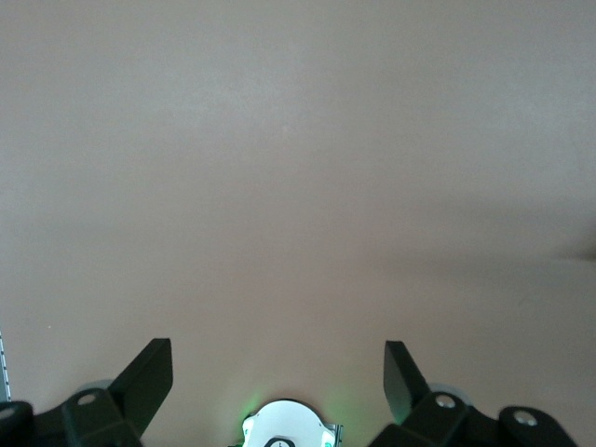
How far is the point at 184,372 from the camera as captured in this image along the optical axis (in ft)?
2.34

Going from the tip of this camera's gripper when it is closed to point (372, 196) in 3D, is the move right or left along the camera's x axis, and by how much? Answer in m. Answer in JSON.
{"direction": "right", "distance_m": 0.125}

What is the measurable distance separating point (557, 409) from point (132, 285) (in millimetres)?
786

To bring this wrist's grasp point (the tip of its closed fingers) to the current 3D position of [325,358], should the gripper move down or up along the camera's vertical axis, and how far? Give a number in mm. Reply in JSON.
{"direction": "down", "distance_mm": 176}

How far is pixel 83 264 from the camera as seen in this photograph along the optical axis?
696 mm

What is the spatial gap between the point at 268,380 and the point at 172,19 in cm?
65.0

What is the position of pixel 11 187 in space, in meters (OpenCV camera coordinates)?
(-0.553, -0.076, 0.684)

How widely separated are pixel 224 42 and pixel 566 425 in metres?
0.85

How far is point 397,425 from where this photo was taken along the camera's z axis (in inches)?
3.51

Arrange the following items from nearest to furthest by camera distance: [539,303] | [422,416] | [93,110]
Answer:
1. [422,416]
2. [539,303]
3. [93,110]

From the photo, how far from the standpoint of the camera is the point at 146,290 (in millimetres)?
686

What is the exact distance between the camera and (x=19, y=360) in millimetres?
776

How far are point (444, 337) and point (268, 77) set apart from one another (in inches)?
20.41

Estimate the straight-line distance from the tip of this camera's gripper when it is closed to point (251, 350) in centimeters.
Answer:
54.6

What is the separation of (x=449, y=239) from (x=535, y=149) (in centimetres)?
18.0

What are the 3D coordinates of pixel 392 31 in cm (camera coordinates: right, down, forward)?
(13.4, -28.7, 52.4)

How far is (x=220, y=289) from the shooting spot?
66.0 centimetres

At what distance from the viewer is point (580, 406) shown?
599 millimetres

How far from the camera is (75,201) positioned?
26.33 inches

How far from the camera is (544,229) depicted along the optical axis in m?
0.55

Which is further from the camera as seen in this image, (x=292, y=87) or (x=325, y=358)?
(x=325, y=358)

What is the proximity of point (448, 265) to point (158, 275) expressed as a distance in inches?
20.26

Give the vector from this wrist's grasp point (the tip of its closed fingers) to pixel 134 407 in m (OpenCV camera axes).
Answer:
(-0.045, -0.003, -0.046)

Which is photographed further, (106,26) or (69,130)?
(69,130)

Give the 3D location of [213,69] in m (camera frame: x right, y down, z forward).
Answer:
(-0.140, -0.254, 0.577)

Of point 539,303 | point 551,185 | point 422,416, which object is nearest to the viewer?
point 422,416

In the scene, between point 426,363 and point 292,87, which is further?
point 426,363
